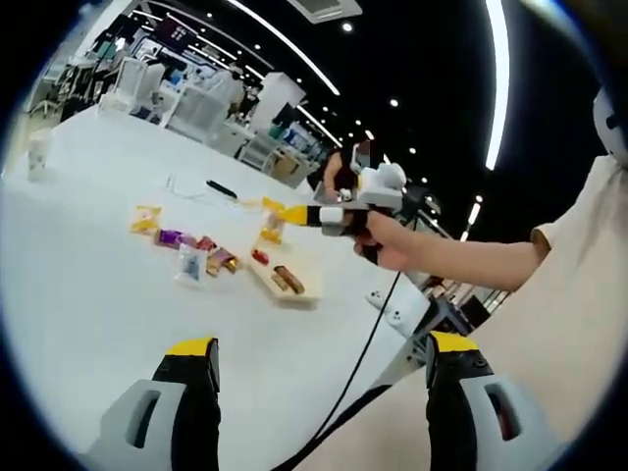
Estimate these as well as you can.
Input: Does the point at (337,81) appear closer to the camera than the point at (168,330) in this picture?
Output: no
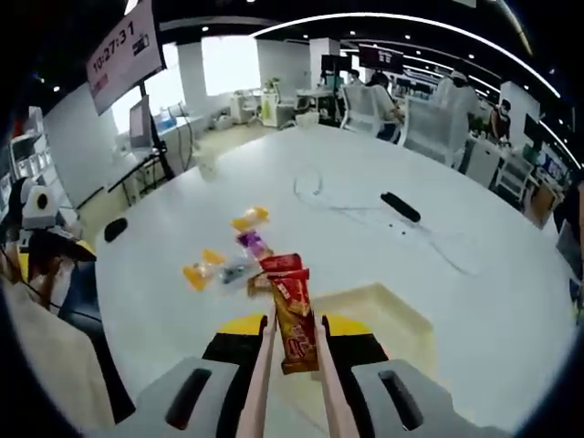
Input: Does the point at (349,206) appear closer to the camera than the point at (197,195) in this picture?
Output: yes
